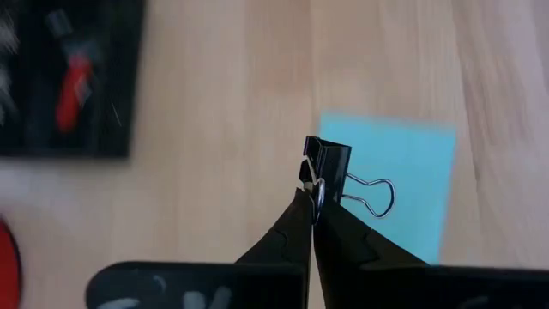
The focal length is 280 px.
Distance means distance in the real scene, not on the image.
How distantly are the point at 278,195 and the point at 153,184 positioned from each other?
86 mm

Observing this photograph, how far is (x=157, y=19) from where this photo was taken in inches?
8.52

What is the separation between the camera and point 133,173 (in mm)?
193

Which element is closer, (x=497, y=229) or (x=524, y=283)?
(x=524, y=283)

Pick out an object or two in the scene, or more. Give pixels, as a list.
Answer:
- small black binder clip (330, 163)

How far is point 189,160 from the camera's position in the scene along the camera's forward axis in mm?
190

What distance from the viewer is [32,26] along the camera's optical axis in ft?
0.655

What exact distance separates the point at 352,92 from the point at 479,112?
0.079 m

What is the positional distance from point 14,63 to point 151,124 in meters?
0.108

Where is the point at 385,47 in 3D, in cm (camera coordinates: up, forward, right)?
(7.5, 19.0, 7.5)

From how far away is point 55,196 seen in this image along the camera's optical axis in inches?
7.72

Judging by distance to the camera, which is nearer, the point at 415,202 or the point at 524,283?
the point at 524,283

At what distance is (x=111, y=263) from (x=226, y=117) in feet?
0.406

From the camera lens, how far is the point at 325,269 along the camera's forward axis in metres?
0.078

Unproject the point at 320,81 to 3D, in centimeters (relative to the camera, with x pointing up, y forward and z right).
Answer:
(5.2, 19.0, 3.0)

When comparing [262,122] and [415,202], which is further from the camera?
[262,122]

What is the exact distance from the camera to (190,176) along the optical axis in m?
0.187

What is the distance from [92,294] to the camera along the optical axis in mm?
37
